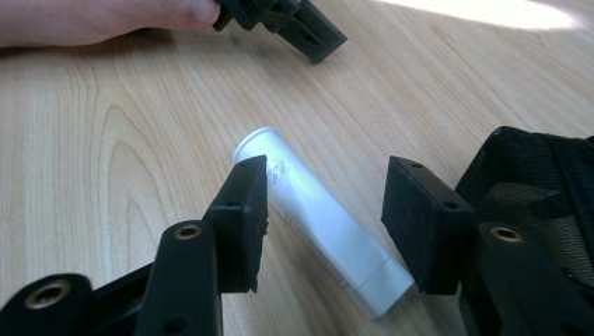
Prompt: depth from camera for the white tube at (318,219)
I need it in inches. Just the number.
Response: 4.8

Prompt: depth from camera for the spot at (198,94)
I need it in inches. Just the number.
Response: 7.3

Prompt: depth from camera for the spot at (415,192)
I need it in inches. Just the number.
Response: 3.3

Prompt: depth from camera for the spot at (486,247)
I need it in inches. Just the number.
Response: 2.5

